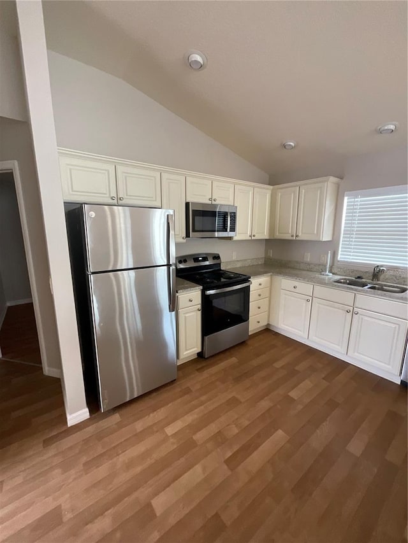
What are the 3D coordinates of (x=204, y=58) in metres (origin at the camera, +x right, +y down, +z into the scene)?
(0.01, -1.77, 1.90)

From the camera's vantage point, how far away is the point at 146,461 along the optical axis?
5.16 feet

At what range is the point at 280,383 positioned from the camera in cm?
232

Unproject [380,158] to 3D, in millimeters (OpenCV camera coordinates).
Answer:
(2095, -1341, 2719)

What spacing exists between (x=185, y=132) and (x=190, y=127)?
12 centimetres

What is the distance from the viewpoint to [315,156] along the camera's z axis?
3076 mm

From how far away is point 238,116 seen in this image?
2.57 meters

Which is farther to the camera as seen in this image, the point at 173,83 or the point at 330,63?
the point at 173,83

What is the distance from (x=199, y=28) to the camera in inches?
65.9

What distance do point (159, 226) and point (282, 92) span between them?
1.70m

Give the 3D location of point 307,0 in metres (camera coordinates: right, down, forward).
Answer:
(0.64, -1.67, 1.40)

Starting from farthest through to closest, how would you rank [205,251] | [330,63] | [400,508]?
[205,251] > [330,63] > [400,508]

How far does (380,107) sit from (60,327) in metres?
3.30

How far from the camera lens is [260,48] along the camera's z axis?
175 centimetres

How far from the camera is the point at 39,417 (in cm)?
193

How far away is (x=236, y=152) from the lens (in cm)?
340

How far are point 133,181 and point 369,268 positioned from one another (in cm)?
302

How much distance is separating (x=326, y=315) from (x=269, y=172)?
2451 mm

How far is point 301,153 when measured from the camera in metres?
3.08

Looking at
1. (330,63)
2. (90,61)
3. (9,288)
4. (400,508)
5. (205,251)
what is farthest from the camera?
(9,288)

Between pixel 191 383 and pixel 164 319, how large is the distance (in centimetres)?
75

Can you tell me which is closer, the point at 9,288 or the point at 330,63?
the point at 330,63

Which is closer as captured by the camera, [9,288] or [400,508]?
[400,508]
